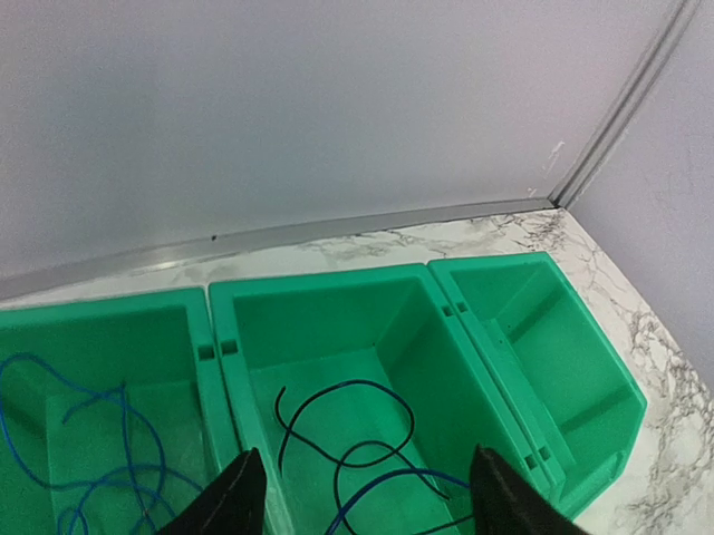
### does point <119, 169> sit further than 300 mm away from the lens
(A) No
(B) Yes
A

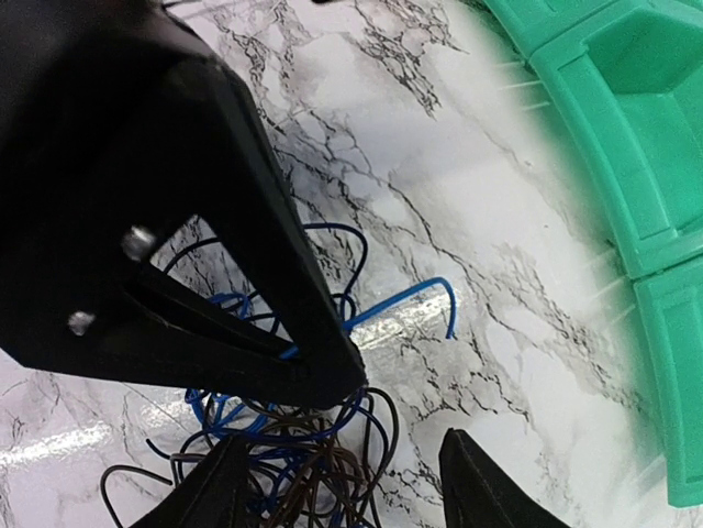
### does point <141, 316> sit further than 46 mm away from the lens
(A) No
(B) Yes
B

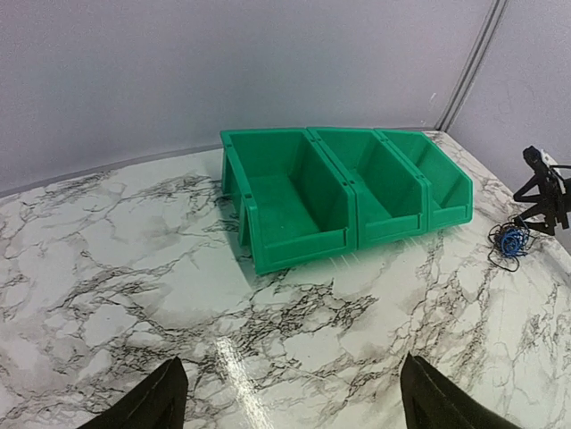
### does point <403, 360> sit further than 200 mm away from the lens
(A) Yes
(B) No
A

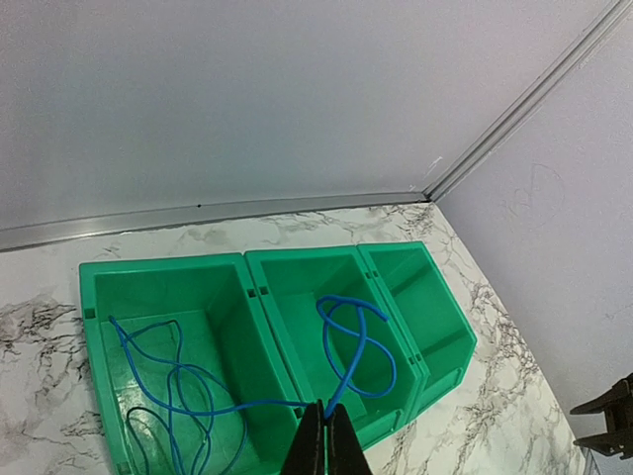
### does point <504, 15> sit further than 500 mm away from the lens
(A) Yes
(B) No
B

